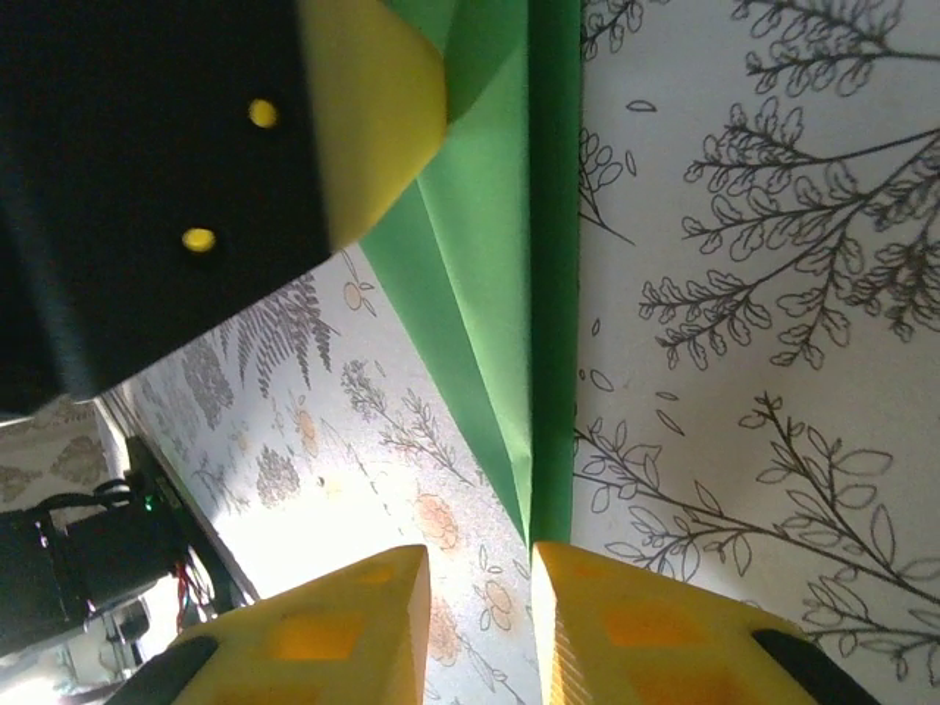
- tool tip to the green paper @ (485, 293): 51 millimeters.
